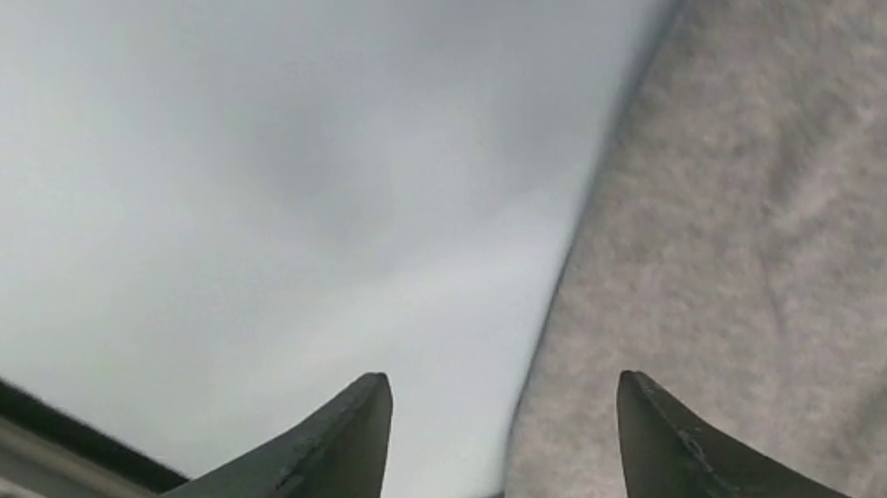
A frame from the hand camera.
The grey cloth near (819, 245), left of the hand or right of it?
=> Right.
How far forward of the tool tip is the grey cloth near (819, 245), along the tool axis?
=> Approximately 47 millimetres.
